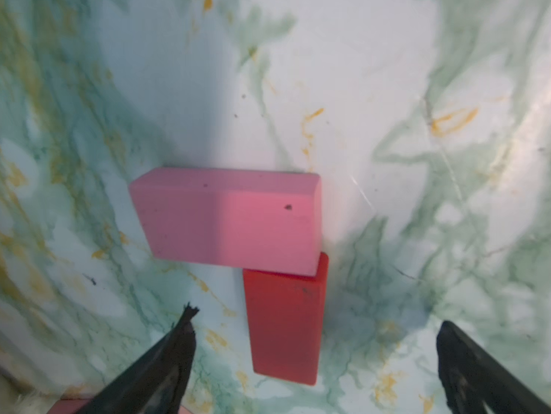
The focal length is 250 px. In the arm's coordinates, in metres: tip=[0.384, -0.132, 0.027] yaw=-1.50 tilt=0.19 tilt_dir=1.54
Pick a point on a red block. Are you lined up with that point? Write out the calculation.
Red block: pixel (284, 322)
Where the gripper would land: (311, 332)
Offset right in the picture ~ -0.010 m
Offset up in the picture ~ 0.002 m
Picture right, in the arm's axes = (cos(yaw), sin(yaw)) = (cos(-1.50), sin(-1.50)) = (0.071, -0.997)
Picture up, in the arm's axes = (-sin(yaw), cos(yaw)) = (0.997, 0.071)
Move = offset right * picture right + offset up * picture up = -0.010 * (0.071, -0.997) + 0.002 * (0.997, 0.071) = (0.001, 0.010) m
Goal = tip + move = (0.384, -0.132) + (0.001, 0.010) = (0.385, -0.122) m
Distance to move = sqrt(0.001**2 + 0.010**2) = 0.010 m
Lined up (within 0.02 m)? 0.010 < 0.02, so yes
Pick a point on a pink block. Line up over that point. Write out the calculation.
Pink block: pixel (228, 218)
Where the gripper would land: (311, 332)
Offset right in the picture ~ -0.026 m
Offset up in the picture ~ 0.046 m
Picture right, in the arm's axes = (cos(yaw), sin(yaw)) = (cos(-1.50), sin(-1.50)) = (0.071, -0.997)
Picture up, in the arm's axes = (-sin(yaw), cos(yaw)) = (0.997, 0.071)
Move = offset right * picture right + offset up * picture up = -0.026 * (0.071, -0.997) + 0.046 * (0.997, 0.071) = (0.044, 0.029) m
Goal = tip + move = (0.384, -0.132) + (0.044, 0.029) = (0.428, -0.103) m
Distance to move = sqrt(0.044**2 + 0.029**2) = 0.053 m
Lined up before moving (within 0.02 m)? 0.053 >= 0.02, so no
